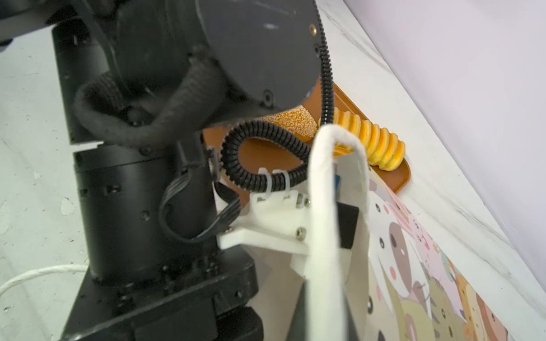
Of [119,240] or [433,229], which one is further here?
[433,229]

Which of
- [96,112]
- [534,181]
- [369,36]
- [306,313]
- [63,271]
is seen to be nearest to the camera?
[306,313]

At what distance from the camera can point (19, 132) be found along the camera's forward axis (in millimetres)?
367

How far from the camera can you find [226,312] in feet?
0.506

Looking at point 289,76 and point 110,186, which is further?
point 110,186

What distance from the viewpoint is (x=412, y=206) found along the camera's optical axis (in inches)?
17.98

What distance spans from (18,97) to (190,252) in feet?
1.195

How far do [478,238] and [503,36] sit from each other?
319 mm

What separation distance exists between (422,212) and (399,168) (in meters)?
0.071

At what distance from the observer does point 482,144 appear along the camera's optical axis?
508 millimetres

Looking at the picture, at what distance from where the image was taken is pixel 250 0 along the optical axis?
0.084m

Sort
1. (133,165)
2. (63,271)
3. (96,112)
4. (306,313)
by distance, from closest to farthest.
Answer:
(306,313) < (96,112) < (133,165) < (63,271)

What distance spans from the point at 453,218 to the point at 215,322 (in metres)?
0.451

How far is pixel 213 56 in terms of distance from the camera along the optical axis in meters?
0.078

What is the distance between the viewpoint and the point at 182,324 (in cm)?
13.4

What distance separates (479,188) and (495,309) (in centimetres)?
21.0

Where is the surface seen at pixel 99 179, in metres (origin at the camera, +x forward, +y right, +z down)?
(0.135, -0.068, 0.002)

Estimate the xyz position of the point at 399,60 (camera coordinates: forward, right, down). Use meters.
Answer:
(0.650, 0.298, -0.241)

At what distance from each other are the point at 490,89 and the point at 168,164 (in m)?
0.560

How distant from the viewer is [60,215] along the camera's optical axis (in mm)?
337

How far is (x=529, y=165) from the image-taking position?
444 millimetres

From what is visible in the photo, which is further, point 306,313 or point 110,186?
point 110,186

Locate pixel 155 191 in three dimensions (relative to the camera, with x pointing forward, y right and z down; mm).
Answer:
(140, -48, 7)
